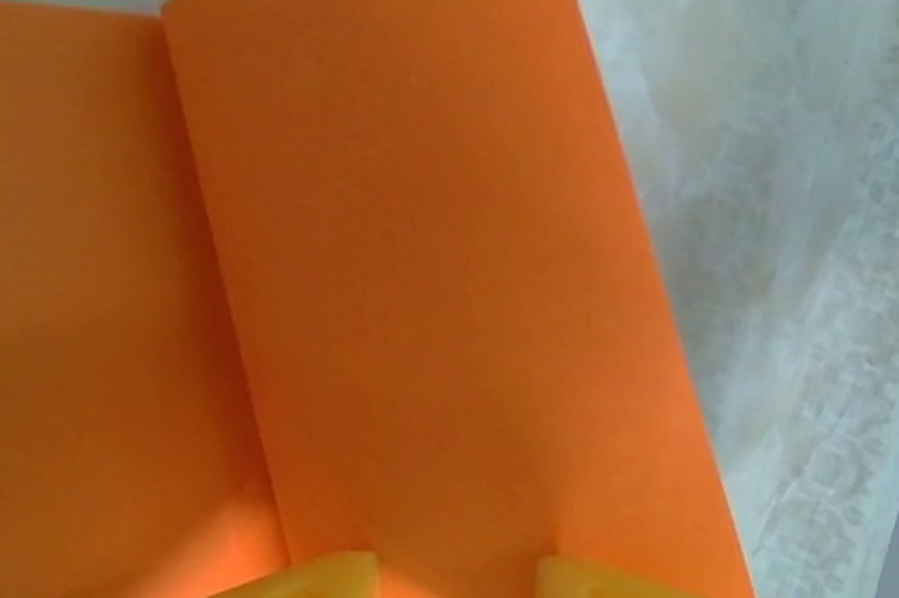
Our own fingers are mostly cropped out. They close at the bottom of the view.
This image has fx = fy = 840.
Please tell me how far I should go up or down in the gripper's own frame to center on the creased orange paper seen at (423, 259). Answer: 3.8 centimeters up.
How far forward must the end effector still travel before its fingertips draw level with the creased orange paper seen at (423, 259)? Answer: 0.7 centimeters.
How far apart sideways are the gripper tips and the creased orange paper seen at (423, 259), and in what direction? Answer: 0.4 centimeters to the left.
